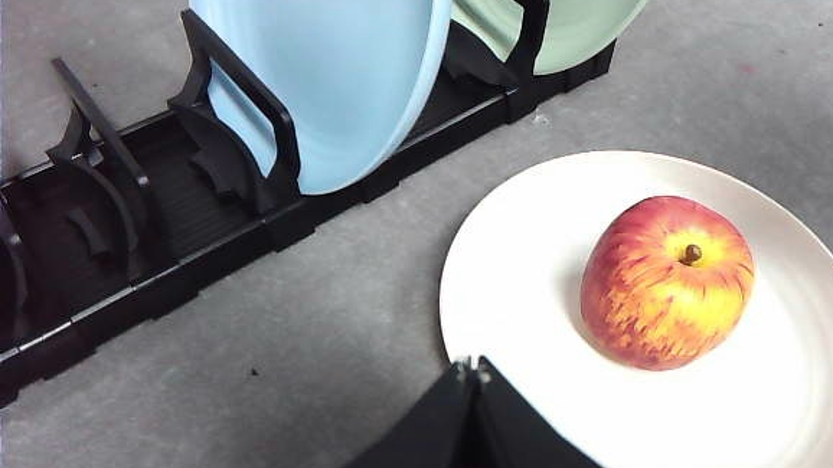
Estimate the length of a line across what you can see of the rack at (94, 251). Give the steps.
Real size ≈ 13.3 cm
Edge pixels: (188, 10), (312, 231)
Size in the image = √((312 - 188)² + (231 - 10)²) = 253 px
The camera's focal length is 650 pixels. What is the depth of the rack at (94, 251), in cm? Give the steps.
Distance = focal length × real size / size in the image = 650 × 13.3 / 253 = 34.2 cm
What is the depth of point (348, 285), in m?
0.341
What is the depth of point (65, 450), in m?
0.283
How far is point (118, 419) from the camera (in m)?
0.292
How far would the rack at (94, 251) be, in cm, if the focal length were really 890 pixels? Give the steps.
Distance = focal length × real size / size in the image = 890 × 13.3 / 253 = 46.8 cm
